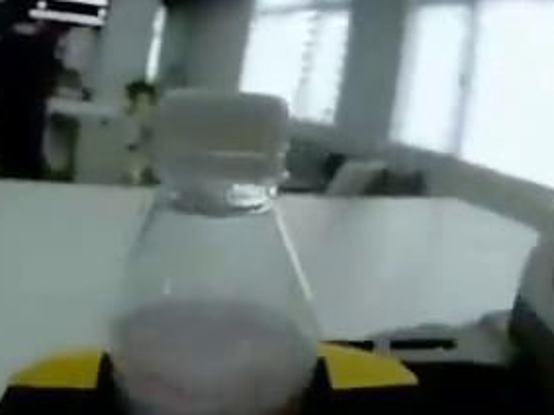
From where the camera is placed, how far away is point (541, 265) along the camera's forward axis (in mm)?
115

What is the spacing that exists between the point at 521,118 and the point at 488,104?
10.16 inches

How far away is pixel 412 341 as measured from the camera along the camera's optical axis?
0.155 m

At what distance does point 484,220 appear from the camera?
1701 millimetres

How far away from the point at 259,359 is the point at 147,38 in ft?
19.392

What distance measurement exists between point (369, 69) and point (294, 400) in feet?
10.901

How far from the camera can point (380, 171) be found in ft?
5.846

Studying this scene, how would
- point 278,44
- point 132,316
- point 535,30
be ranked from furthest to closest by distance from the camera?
point 278,44 > point 535,30 > point 132,316

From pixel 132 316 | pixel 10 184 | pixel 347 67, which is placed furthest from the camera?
pixel 347 67

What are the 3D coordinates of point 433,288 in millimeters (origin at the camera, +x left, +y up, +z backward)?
(-336, -174, -830)

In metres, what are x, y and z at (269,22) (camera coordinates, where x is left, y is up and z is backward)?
(0.039, 2.014, -4.248)

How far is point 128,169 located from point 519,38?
9.838 ft

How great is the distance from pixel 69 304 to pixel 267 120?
522mm

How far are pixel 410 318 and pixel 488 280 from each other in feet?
1.259

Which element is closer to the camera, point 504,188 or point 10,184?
point 10,184

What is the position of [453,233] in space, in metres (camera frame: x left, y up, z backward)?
(-0.610, -0.098, -1.344)

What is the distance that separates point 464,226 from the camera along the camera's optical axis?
1.513m

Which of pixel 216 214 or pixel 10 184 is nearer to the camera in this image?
pixel 216 214

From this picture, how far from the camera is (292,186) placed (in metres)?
2.789

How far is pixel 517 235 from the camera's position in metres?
1.517

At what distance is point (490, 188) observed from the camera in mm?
2320

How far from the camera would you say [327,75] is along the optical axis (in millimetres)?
3524

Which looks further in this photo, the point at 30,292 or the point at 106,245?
the point at 106,245
